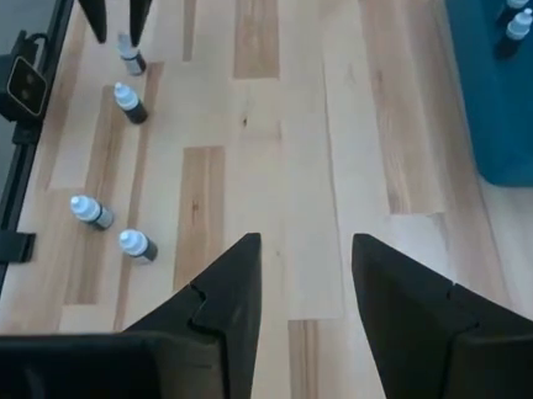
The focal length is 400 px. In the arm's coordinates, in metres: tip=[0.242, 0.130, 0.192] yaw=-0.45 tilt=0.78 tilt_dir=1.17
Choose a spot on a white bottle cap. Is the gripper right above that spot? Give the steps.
White bottle cap: at (518, 28)
Going straight down, the gripper lands at: (298, 318)
Gap right in the picture ≈ 0.205 m
Gap up in the picture ≈ 0.242 m
Picture right, in the arm's axes = (cos(yaw), sin(yaw)) = (cos(-0.45), sin(-0.45)) = (0.900, -0.435)
Picture up, in the arm's axes = (-sin(yaw), cos(yaw)) = (0.435, 0.900)
Move = gap right × picture right + gap up × picture up = 0.205 × (0.900, -0.435) + 0.242 × (0.435, 0.900) = (0.290, 0.129) m
New position = tip + move = (0.242, 0.130) + (0.290, 0.129) = (0.532, 0.259) m
Length of the move = √(0.290² + 0.129²) = 0.317 m
Lined up (within 0.02 m)? 0.317 ≥ 0.02, so no
